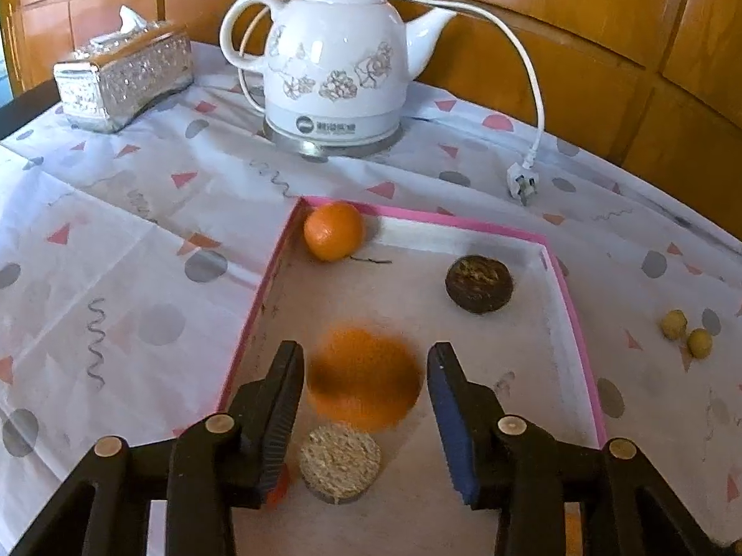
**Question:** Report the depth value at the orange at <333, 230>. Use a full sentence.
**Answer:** As far as I can tell, the orange at <333, 230> is 23.7 cm from the camera.

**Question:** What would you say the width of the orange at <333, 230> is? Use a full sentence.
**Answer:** The estimated width of the orange at <333, 230> is 3.8 cm.

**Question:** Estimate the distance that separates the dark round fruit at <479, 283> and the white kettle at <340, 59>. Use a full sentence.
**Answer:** distance from the dark round fruit at <479, 283> to the white kettle at <340, 59> is roughly 21.8 cm

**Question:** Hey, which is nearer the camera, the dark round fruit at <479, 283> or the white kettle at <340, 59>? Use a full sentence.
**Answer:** Weighing the dark round fruit at <479, 283> against the white kettle at <340, 59> for camera distance, the nearer is the dark round fruit.

